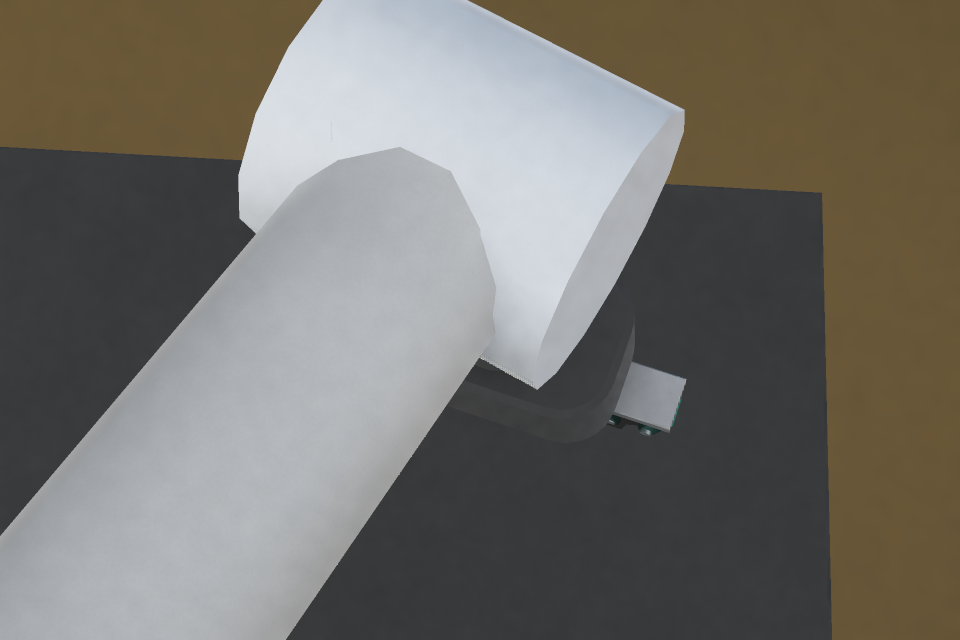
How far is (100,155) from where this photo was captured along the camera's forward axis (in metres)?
0.796

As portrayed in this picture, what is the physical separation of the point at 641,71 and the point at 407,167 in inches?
51.01

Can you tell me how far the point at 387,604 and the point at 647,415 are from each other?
7.03 inches

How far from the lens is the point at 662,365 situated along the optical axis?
2.475 feet

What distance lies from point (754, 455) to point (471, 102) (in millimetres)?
383

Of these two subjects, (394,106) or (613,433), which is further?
(613,433)

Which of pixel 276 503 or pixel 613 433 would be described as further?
pixel 613 433

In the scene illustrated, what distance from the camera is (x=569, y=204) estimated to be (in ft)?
1.272

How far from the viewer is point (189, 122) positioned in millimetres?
1632

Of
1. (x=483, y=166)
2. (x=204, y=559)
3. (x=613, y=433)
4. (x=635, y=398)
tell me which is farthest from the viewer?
(x=613, y=433)

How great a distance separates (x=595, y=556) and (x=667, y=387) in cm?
14.5

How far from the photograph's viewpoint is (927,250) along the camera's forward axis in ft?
5.182

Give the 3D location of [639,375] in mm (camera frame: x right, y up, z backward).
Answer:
(61, -21, -604)

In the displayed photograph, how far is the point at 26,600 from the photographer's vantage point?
31.8cm

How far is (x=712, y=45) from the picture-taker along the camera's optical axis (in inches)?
65.68

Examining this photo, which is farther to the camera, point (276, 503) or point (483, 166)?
point (483, 166)

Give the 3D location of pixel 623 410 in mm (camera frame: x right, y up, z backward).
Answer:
(54, -34, -601)

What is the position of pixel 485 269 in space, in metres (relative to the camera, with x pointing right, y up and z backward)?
(0.001, 0.013, -0.394)

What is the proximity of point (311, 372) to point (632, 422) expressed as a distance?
29.6cm

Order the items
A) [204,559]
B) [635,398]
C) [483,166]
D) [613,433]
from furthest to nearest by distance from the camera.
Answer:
1. [613,433]
2. [635,398]
3. [483,166]
4. [204,559]

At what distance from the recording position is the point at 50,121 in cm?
163.2

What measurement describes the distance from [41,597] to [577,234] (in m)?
0.152

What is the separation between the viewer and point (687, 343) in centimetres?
75.9
